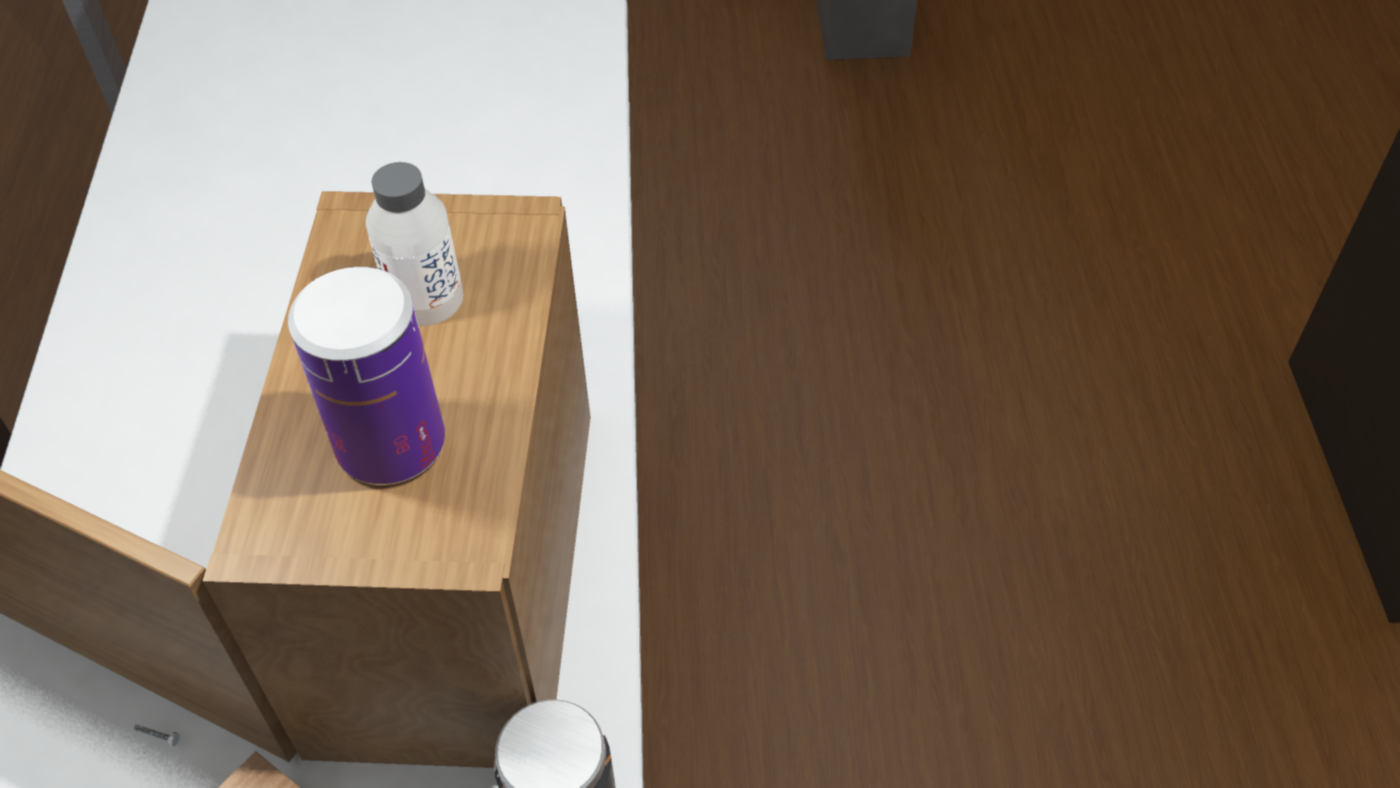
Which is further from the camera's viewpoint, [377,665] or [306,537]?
[377,665]

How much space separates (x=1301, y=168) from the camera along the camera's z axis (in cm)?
266.2

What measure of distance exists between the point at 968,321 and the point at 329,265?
64.76 inches

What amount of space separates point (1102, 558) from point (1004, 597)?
168 mm

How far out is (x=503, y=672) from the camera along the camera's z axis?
0.873 metres

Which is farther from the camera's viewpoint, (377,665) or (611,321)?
(611,321)

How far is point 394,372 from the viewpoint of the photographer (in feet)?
2.531

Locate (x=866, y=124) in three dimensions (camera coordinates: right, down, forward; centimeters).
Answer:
(31.9, -51.6, 275.6)

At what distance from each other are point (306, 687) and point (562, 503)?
0.216 metres

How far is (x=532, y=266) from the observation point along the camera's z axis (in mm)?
951

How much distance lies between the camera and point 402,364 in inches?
30.44

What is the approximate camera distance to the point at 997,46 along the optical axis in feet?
9.499

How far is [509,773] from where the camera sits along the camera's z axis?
0.868 m

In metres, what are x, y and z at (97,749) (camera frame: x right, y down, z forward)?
(-0.417, 0.246, 0.998)

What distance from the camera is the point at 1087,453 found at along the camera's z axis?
2267mm

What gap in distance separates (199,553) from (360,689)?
10.46 inches

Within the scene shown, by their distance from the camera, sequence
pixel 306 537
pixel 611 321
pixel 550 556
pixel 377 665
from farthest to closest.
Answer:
pixel 611 321, pixel 550 556, pixel 377 665, pixel 306 537
